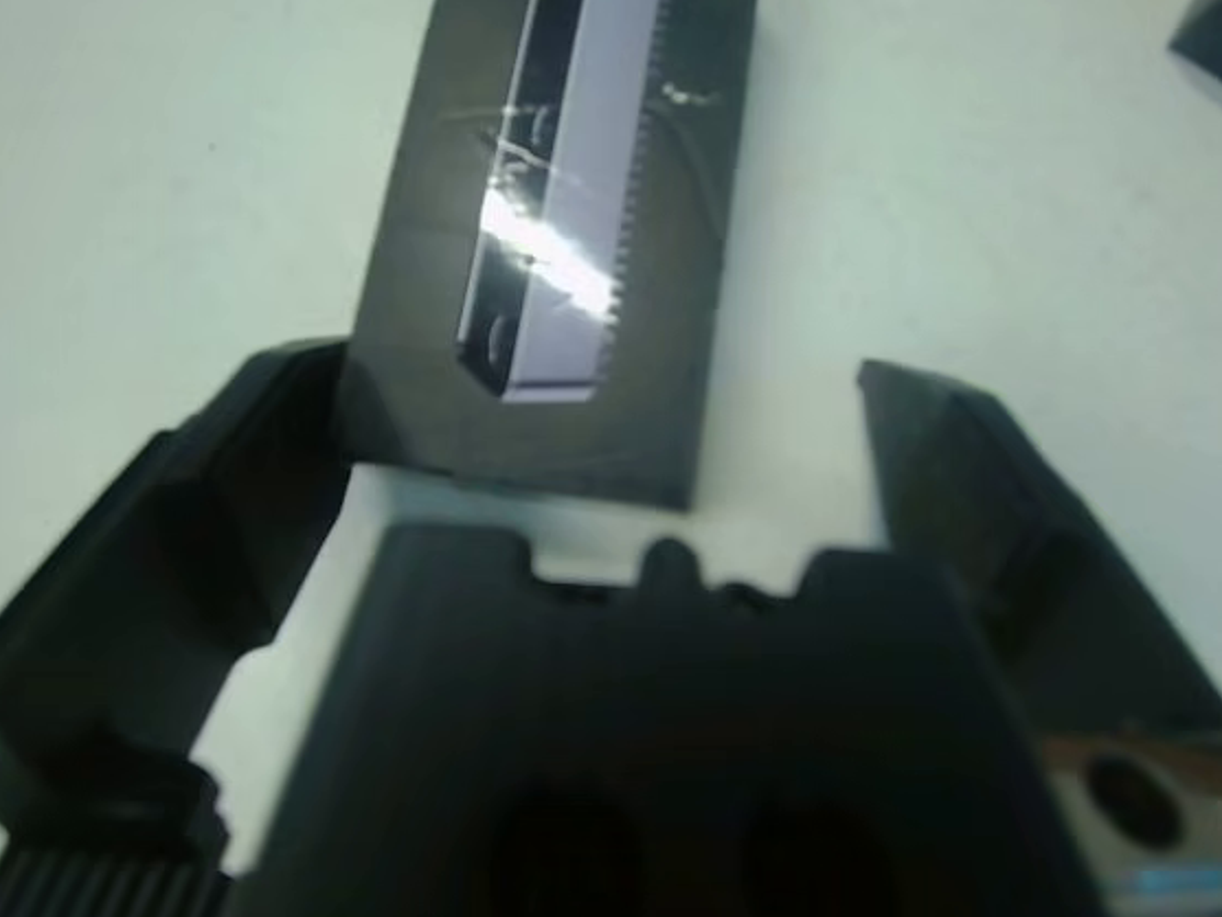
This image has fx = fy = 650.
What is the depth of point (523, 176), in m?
0.105
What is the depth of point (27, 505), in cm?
12.3
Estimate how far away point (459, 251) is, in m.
0.103
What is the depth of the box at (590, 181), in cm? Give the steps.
Actual span ≈ 5.6 cm
Edge pixels: (397, 155), (729, 200)
Span in pixels = √((729 − 397)² + (200 − 155)²) = 335 px
Depth = focal length × actual span / span in pixels = 650 × 5.6 / 335 = 10.9 cm
